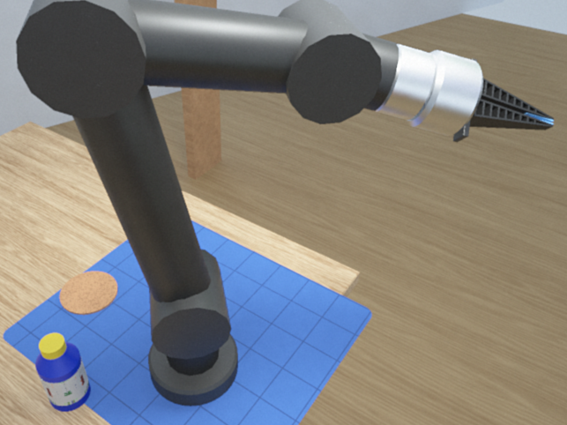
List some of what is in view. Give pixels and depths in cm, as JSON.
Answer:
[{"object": "coaster", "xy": [88, 293], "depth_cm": 83.5}, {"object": "bottle", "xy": [62, 373], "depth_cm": 63.5}]

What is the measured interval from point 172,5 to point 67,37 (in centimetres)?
10.4

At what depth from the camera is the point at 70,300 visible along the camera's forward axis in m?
0.822

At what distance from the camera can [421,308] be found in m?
2.028

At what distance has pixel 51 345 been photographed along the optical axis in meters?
0.629

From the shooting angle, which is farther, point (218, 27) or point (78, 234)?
point (78, 234)

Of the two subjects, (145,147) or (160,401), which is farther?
(160,401)

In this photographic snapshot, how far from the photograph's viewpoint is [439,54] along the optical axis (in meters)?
0.551

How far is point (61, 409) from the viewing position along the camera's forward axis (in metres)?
0.678

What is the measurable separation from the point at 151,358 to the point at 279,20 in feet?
1.549

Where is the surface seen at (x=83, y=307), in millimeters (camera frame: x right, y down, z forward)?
(-314, 149, 812)

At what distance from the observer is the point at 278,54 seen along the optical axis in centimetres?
48.3

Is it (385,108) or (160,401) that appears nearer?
(385,108)

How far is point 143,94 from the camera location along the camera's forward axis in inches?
17.81

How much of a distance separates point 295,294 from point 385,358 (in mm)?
1098

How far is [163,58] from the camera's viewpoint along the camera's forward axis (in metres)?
0.431

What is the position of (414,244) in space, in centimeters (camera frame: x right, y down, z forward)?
(56.2, 13.8, 230.3)

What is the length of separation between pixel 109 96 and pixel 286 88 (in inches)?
7.01
